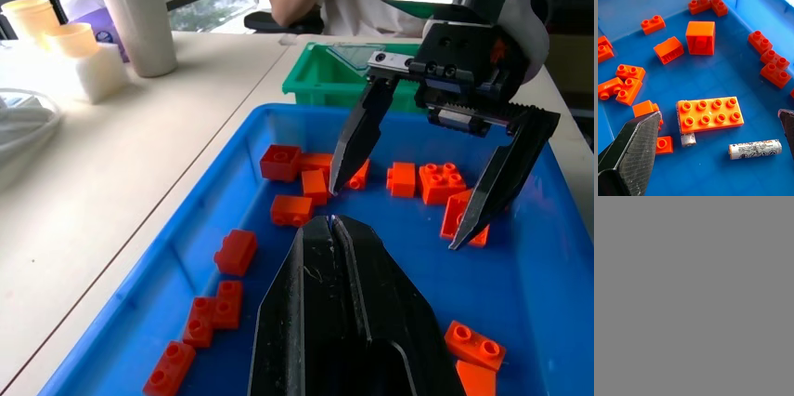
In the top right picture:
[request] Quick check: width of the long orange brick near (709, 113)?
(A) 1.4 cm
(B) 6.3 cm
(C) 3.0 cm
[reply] C
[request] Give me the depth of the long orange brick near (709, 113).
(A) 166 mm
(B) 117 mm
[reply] A
